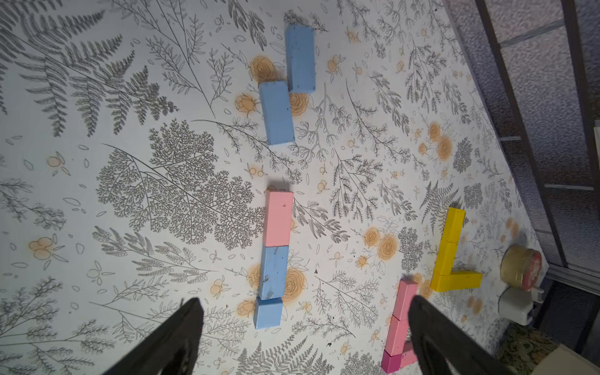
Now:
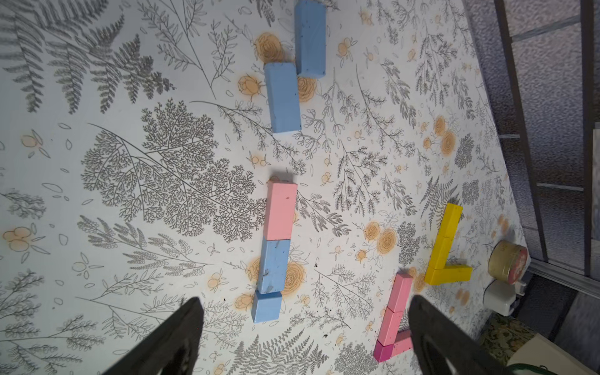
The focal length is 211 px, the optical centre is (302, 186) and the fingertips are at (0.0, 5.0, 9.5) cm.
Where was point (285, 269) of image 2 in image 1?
[285, 275]
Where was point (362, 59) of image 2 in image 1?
[351, 73]
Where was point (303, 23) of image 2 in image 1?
[292, 45]
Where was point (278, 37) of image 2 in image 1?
[271, 59]
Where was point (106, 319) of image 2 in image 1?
[116, 324]
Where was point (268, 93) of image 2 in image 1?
[263, 109]
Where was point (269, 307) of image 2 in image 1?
[270, 313]
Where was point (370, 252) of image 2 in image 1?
[371, 258]
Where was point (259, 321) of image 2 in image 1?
[261, 327]
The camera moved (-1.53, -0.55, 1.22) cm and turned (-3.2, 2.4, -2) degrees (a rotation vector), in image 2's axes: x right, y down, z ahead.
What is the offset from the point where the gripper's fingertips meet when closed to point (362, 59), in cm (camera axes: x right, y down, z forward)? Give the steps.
Match in image 1: (351, 73)
Lens distortion: small
Without the rotation = (351, 73) rotated by (3.2, -2.4, 2) degrees = (347, 60)
Parallax in x = 347 - 362 = -15 px
Pixels from centre = 347 - 302 = 45 px
Depth = (focal length * move right - pixels from centre * move ahead) / parallax = (211 * (-1.53) - 45 * 1.22) / (-15) = (-322.83 - 54.9) / (-15) = -377.73 / (-15) = 25.2 cm
Right of the camera ≈ 7.1 cm
Down from the camera ≈ -14.2 cm
From the fingertips = (right, down, depth) - fingertips = (7.1, -14.2, 25.2) - (0.0, 5.0, 9.5) = (7.1, -19.2, 15.7) cm
Would the fingertips close on that exact spot? no
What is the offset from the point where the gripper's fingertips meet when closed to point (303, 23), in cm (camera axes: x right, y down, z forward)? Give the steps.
Match in image 1: (292, 45)
Lens distortion: small
Without the rotation = (292, 45) rotated by (3.2, -2.4, 2) degrees = (288, 26)
Parallax in x = 288 - 303 = -15 px
Pixels from centre = 288 - 302 = -14 px
Depth = (focal length * move right - pixels from centre * move ahead) / parallax = (211 * (-1.53) - (-14) * 1.22) / (-15) = (-322.83 - (-17.08)) / (-15) = -305.75 / (-15) = 20.4 cm
Right of the camera ≈ 0.0 cm
Down from the camera ≈ -14.7 cm
From the fingertips = (right, down, depth) - fingertips = (0.0, -14.7, 20.4) - (0.0, 5.0, 9.5) = (0.0, -19.7, 10.9) cm
Would the fingertips close on that exact spot? no
